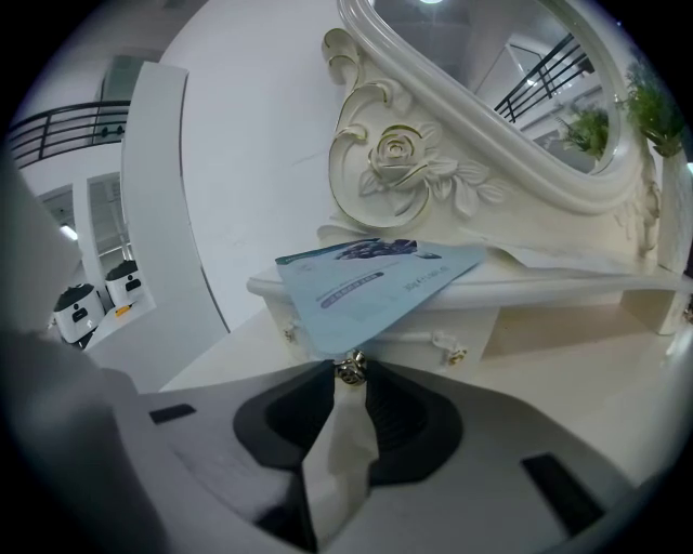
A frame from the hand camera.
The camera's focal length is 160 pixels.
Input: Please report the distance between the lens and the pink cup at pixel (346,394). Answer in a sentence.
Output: I'd need a view that shows the pink cup, and this one doesn't.
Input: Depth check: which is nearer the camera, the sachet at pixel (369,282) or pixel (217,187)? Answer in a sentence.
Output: Looking at the sachet at pixel (369,282) and pixel (217,187), the camera sits closer to the sachet at pixel (369,282).
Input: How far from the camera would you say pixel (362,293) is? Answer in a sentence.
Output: In this image, the depth of pixel (362,293) is roughly 70 mm.
